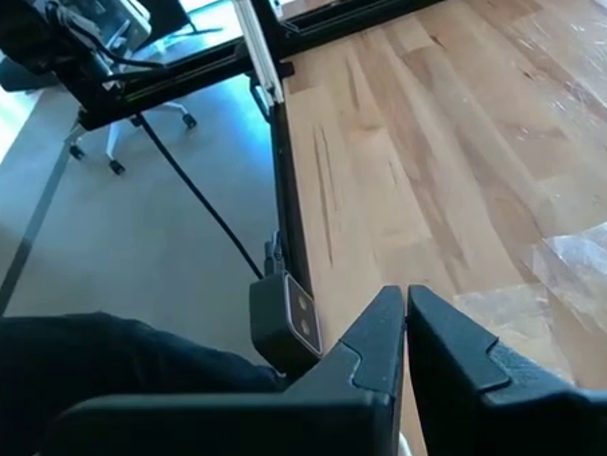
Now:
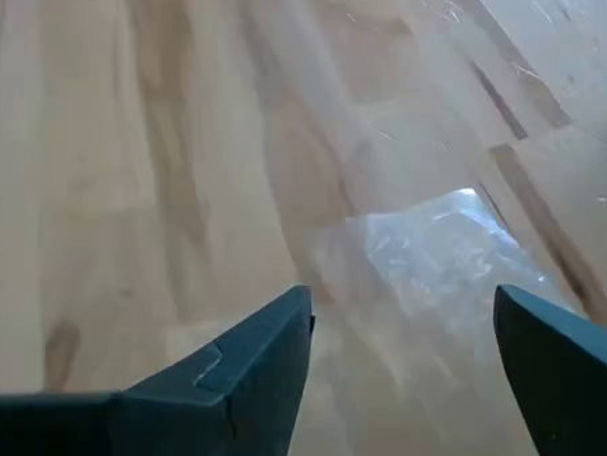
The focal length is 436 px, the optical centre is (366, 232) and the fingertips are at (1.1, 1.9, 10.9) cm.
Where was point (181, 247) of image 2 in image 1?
[451, 261]
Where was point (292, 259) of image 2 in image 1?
[512, 263]
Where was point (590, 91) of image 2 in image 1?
out of view
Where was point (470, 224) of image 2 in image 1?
out of view
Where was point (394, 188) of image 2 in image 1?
[568, 223]
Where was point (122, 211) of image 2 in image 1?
[414, 244]
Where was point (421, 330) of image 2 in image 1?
[595, 293]
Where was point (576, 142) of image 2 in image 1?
out of view
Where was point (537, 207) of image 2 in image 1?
out of view
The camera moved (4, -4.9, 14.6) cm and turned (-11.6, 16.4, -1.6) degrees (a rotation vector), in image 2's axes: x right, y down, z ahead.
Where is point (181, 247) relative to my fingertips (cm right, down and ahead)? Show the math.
In image 1: (451, 261)
Lens distortion: small
Corrected for the turn = (451, 261) rotated by (11.6, -16.4, 1.6) degrees = (325, 173)
Disparity in x = 325 - 181 = 144 px
Pixels from centre = 325 - 366 = -41 px
Depth = (focal length * move right - pixels from centre * move ahead) / disparity = (436 * 4 - (-41) * 14.6) / 144 = (1744 - (-598.6)) / 144 = 2342.6 / 144 = 16.3 cm
Right of the camera = (x - centre x) * depth / focal length = (181 - 366) * 16.3 / 436 = -6.9 cm
Down from the camera = (y - centre y) * depth / focal length = (247 - 232) * 16.3 / 436 = 0.6 cm
From the fingertips = (right, down, depth) - fingertips = (-6.9, 0.6, 16.3) - (1.1, 1.9, 10.9) = (-8.0, -1.3, 5.4) cm
Would the fingertips close on that exact spot? no
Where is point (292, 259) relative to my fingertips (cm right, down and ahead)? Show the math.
In image 1: (512, 263)
Lens distortion: small
Corrected for the turn = (512, 263) rotated by (11.6, -16.4, 1.6) degrees = (382, 177)
Disparity in x = 382 - 292 = 90 px
Pixels from centre = 382 - 366 = 16 px
Depth = (focal length * move right - pixels from centre * move ahead) / disparity = (436 * 4 - 16 * 14.6) / 90 = (1744 - 233.6) / 90 = 1510.4 / 90 = 16.8 cm
Right of the camera = (x - centre x) * depth / focal length = (292 - 366) * 16.8 / 436 = -2.9 cm
Down from the camera = (y - centre y) * depth / focal length = (259 - 232) * 16.8 / 436 = 1.0 cm
From the fingertips = (right, down, depth) - fingertips = (-2.9, 1.0, 16.8) - (1.1, 1.9, 10.9) = (-4.0, -0.9, 5.9) cm
Would the fingertips close on that exact spot? no
